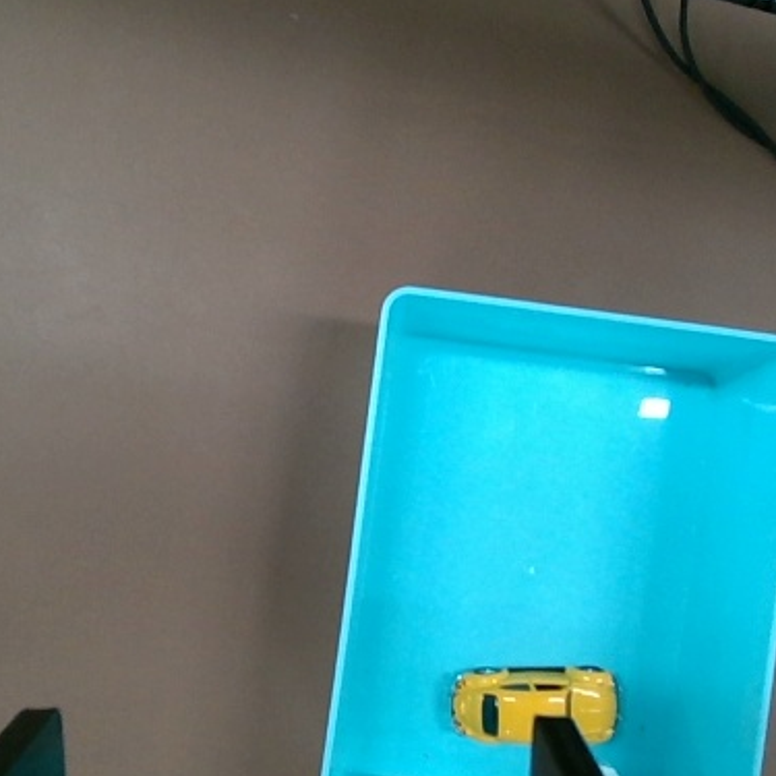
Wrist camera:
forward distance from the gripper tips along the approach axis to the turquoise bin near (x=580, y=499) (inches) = 14.7
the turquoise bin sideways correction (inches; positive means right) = 6.5
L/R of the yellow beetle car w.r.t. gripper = right
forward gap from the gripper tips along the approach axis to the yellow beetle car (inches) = 12.8
